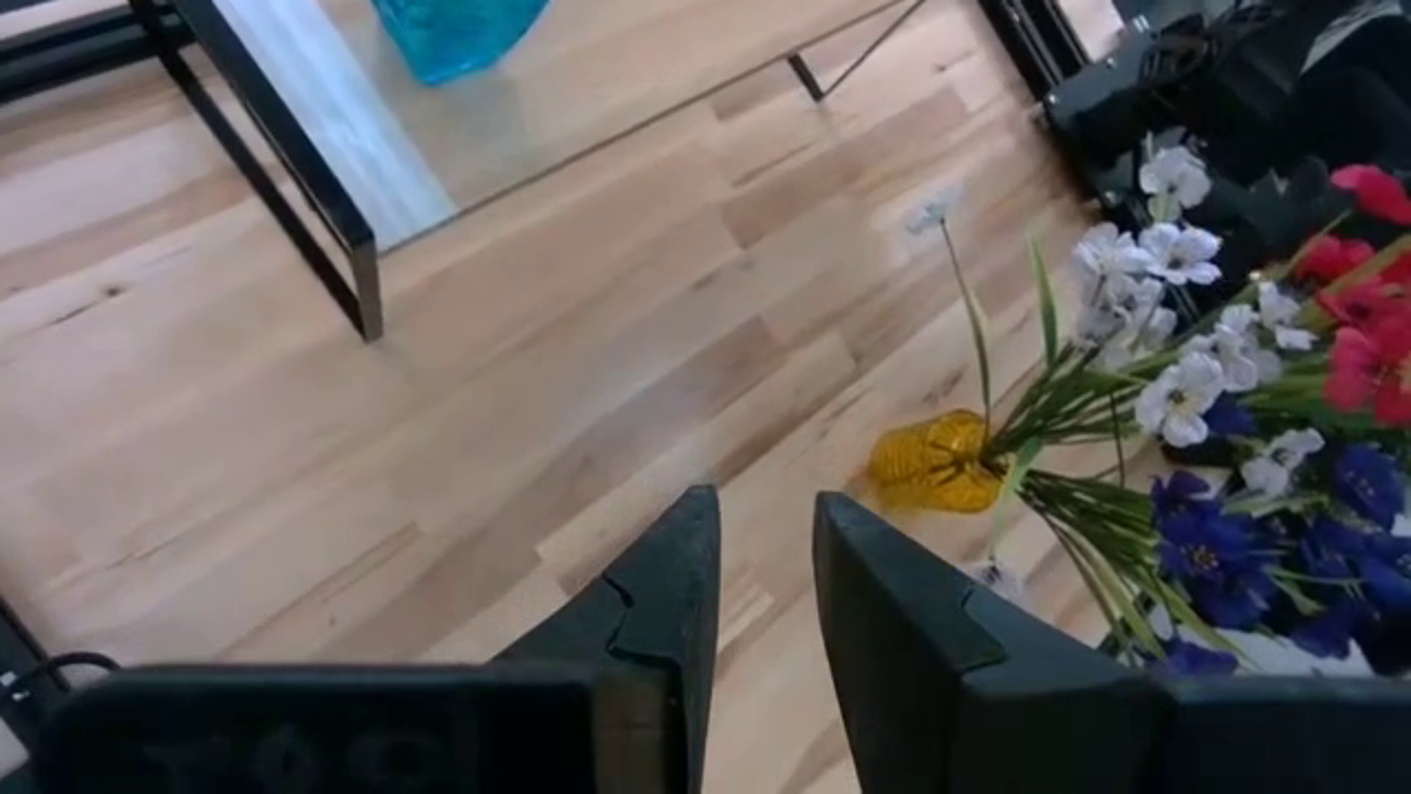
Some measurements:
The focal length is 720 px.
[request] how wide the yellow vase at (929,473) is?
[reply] ~2.5 in
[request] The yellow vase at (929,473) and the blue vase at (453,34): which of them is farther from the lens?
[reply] the yellow vase
